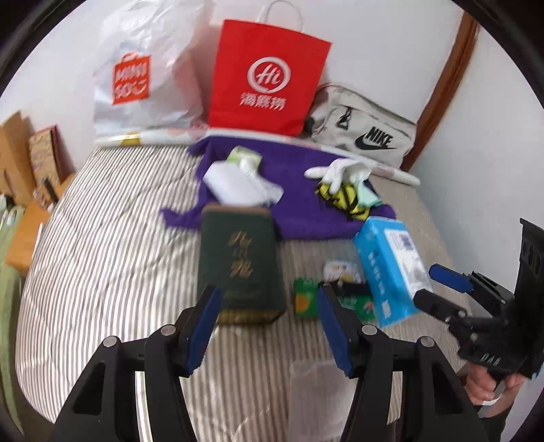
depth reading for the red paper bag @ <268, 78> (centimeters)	34.4
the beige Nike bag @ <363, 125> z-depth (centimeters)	43.0
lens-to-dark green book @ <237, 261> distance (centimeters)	18.8
